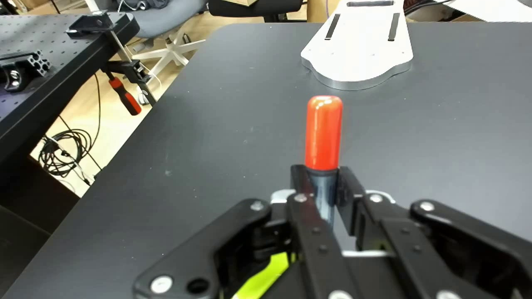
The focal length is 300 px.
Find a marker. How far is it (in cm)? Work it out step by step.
Pixel: (326, 106)
Opposite edges: (305, 159), (338, 161)
Size in pixels = √((338 − 305)² + (161 − 159)²) = 33 px
True size ≈ 1.7 cm
Depth = focal length × true size / size in pixels = 300 × 1.7 / 33 = 15.5 cm
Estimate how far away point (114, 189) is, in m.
0.463
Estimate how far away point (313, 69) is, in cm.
53.9
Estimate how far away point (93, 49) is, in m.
0.511
